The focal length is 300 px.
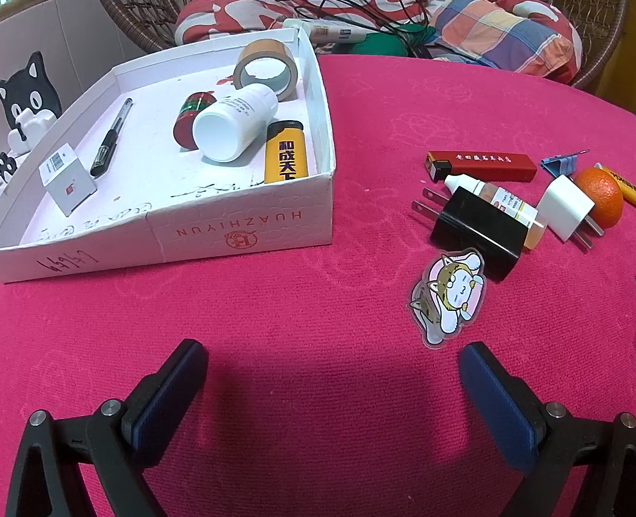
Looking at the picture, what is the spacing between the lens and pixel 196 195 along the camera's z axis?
166mm

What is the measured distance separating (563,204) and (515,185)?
0.044 metres

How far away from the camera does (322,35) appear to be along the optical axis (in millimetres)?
326

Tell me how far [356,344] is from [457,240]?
6.6 cm

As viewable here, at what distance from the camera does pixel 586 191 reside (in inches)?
5.04

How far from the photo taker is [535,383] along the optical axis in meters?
0.097

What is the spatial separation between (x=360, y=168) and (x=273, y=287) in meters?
0.093

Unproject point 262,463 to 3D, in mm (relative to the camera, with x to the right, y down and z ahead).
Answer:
(-21, 72, 89)

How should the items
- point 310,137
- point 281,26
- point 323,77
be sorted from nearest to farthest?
point 310,137 → point 323,77 → point 281,26

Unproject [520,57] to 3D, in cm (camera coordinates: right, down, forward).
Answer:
(30.7, -31.7, 31.8)

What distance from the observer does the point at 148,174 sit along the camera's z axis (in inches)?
7.19

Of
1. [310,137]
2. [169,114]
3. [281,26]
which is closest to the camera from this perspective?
[310,137]

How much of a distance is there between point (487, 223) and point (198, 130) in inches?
6.51

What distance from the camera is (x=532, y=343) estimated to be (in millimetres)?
108

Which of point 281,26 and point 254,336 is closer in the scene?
point 254,336

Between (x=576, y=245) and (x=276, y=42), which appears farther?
(x=276, y=42)

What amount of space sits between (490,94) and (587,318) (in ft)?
0.842

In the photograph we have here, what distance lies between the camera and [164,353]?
0.114 metres

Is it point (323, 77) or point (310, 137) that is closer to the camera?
point (310, 137)

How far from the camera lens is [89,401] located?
0.098 meters

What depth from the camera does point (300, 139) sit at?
0.174 m

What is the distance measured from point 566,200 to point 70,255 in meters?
0.262

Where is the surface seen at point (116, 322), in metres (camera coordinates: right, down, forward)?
(-0.098, 0.030, 0.123)
